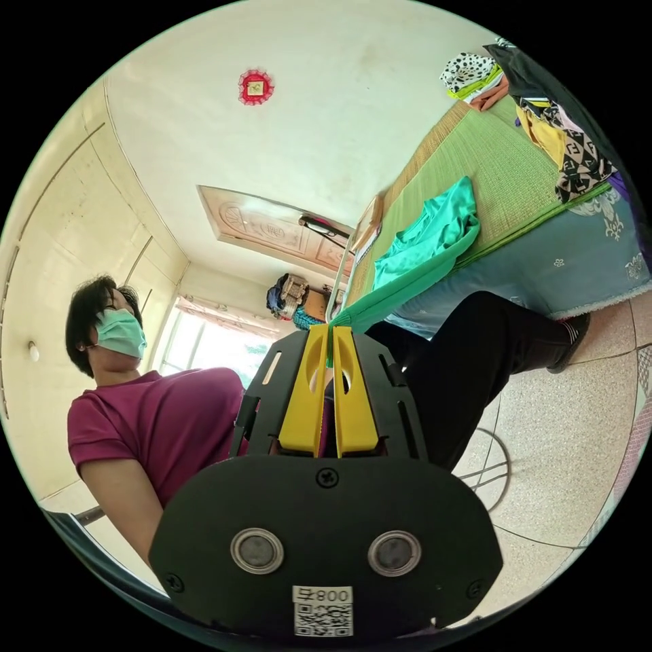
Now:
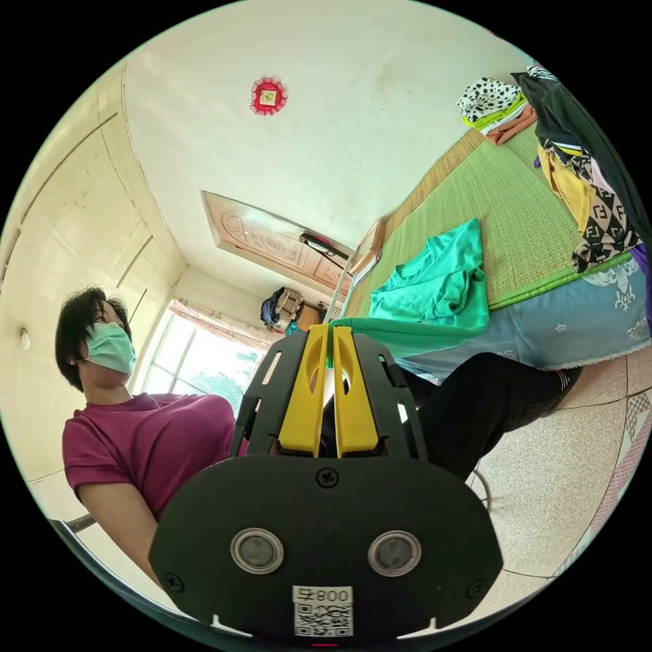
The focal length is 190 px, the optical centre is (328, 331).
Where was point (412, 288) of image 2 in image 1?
[414, 248]
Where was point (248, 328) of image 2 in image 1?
[255, 317]
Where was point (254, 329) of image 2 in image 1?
[261, 318]
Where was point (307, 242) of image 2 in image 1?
[307, 224]
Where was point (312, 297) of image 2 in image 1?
[316, 281]
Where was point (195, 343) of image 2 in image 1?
[204, 337]
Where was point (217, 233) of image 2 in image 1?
[217, 226]
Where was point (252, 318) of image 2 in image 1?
[258, 307]
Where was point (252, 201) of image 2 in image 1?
[249, 189]
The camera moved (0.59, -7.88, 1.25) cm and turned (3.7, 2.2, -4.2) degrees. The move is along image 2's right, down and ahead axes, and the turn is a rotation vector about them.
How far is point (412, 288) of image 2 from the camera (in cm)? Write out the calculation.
In image 1: (414, 248)
Lens distortion: too large to triangulate
Estimated depth ≈ 61.7 cm
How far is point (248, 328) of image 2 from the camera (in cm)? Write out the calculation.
In image 1: (255, 317)
Lens distortion: small
Without the rotation = (255, 317) rotated by (-3.7, -2.2, 4.2) degrees = (248, 324)
Disparity in y = 324 - 328 = -4 px, too small to triangulate
Estimated depth ≈ 328.6 cm
